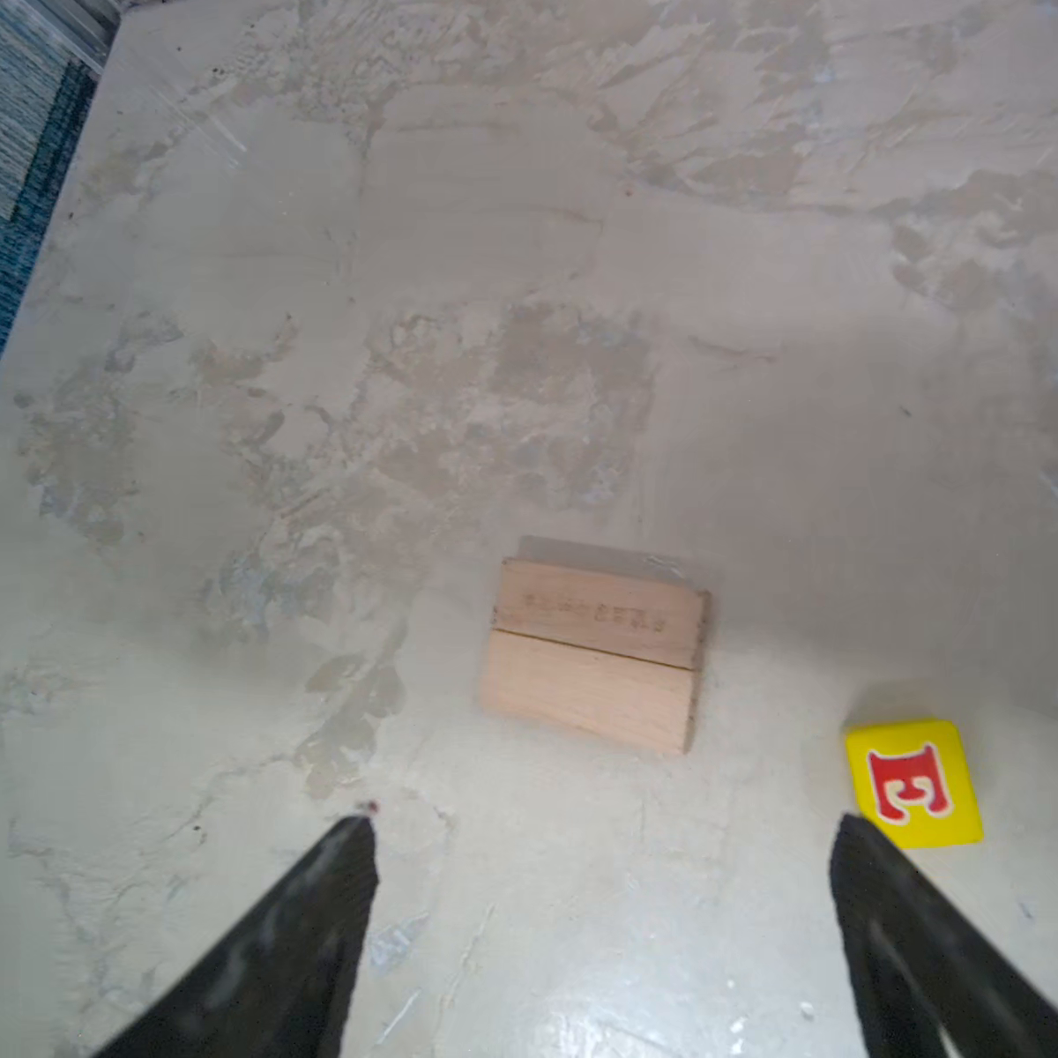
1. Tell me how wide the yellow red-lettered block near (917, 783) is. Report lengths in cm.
3.0 cm
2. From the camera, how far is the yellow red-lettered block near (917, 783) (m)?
0.160 m
